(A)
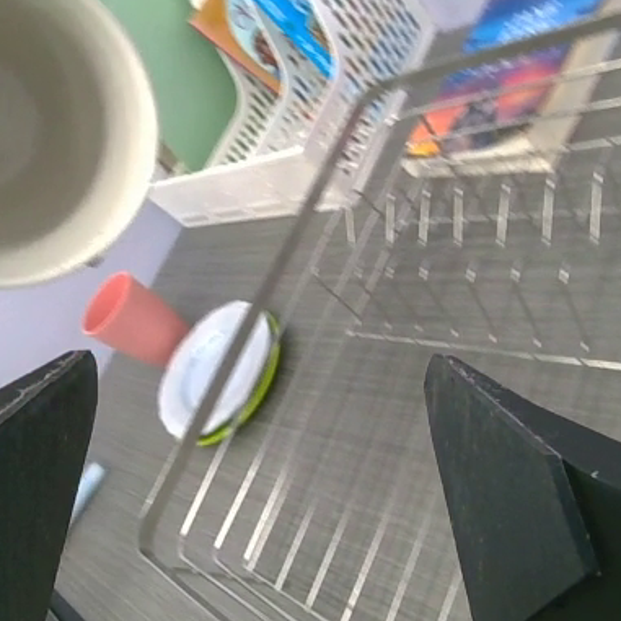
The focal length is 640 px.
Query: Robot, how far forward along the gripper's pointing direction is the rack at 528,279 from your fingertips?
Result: About 21.6 cm along the axis.
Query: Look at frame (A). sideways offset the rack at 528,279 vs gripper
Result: For the rack at 528,279: 18.5 cm to the right.
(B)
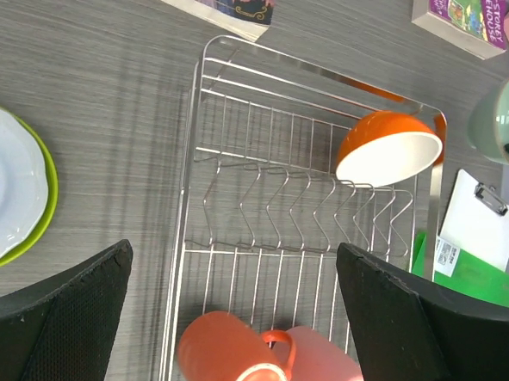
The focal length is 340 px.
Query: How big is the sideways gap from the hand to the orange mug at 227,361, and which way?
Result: 1.1 cm to the left, approximately.
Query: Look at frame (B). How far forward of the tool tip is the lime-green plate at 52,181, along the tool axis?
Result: Approx. 13.2 cm.
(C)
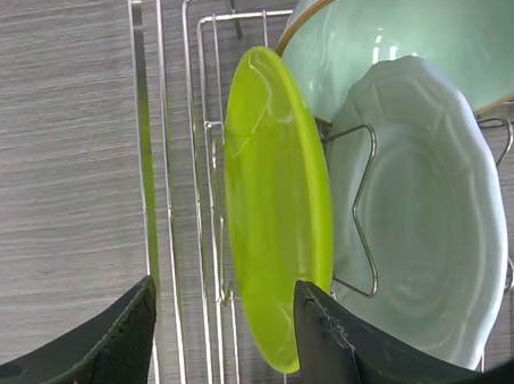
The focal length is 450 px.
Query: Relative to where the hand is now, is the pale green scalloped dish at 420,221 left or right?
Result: Pretty sure it's right.
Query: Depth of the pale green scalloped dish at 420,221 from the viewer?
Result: It's roughly 18.1 cm from the lens.
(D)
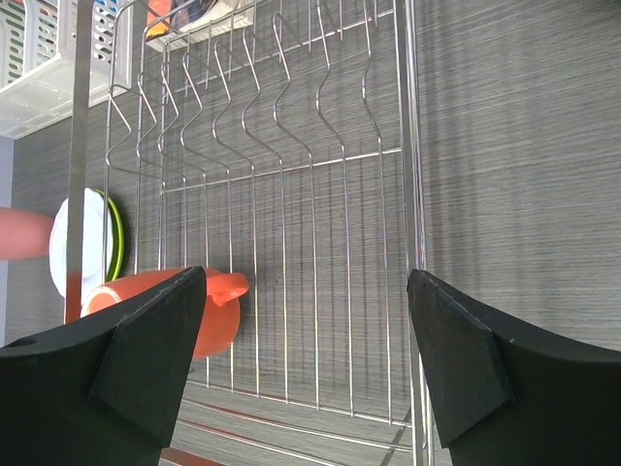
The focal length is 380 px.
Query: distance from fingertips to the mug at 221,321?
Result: Around 19.4 cm to the mug at 221,321.
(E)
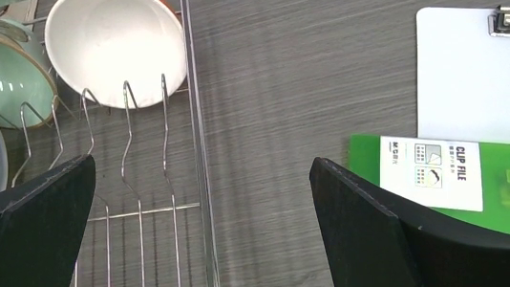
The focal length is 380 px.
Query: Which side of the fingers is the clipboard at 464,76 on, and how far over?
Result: Should be 22.5 cm to the right.
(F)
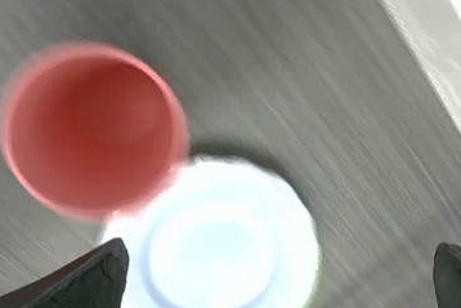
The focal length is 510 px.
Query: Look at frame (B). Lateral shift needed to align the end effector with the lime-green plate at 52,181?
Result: Best guess: 16.9 cm to the left.
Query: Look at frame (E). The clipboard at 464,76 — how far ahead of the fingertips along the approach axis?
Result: 15.5 cm forward.
